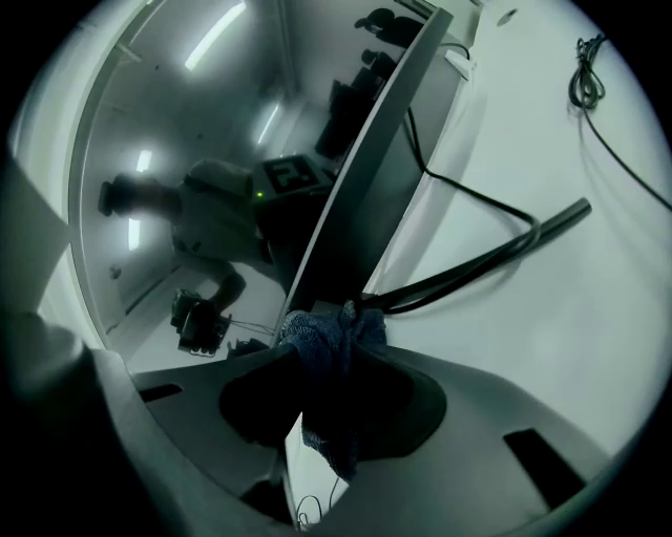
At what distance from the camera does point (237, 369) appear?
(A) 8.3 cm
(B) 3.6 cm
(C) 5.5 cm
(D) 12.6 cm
C
